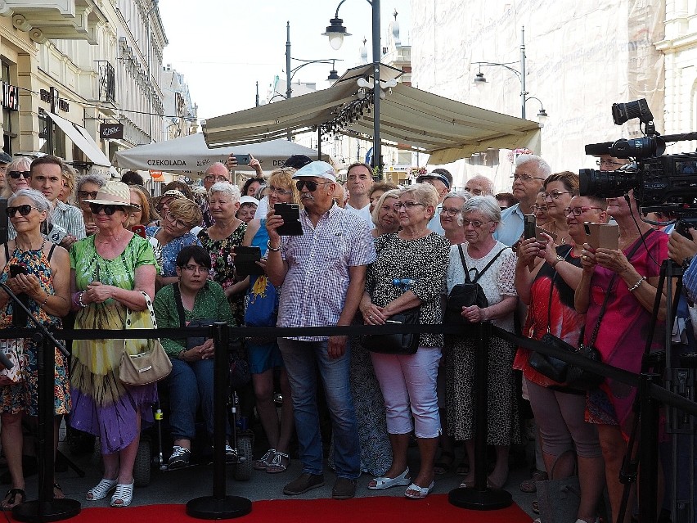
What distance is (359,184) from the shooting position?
337 inches

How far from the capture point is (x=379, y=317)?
18.6 ft

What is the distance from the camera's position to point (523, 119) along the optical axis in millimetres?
12867

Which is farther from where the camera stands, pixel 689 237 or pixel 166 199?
pixel 166 199

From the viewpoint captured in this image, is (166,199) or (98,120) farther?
(98,120)

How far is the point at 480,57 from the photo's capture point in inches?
1415

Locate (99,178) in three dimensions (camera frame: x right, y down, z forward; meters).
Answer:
(-2.16, -0.72, 7.74)

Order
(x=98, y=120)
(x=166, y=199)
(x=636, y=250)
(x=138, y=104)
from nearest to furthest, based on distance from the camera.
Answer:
1. (x=636, y=250)
2. (x=166, y=199)
3. (x=98, y=120)
4. (x=138, y=104)

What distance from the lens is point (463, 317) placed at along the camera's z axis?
18.9 ft

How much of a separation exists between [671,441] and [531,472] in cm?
187

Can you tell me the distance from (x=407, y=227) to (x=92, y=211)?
2.02 meters

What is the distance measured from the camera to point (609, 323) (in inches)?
179

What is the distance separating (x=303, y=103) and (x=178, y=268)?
24.8 ft

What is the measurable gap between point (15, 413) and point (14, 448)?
8.7 inches

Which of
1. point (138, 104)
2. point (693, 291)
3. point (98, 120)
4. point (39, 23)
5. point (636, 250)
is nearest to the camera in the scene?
point (693, 291)

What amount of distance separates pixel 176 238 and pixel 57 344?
2.19 m

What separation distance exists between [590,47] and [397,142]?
11.5m

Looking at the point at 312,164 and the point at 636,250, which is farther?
the point at 312,164

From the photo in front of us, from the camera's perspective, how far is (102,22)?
77.0ft

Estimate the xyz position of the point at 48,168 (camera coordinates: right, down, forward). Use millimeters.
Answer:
(-2372, -738, 7070)

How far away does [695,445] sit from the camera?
157 inches

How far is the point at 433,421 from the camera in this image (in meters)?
5.76

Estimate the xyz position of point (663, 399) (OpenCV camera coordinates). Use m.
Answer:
(1.30, 0.57, 3.67)
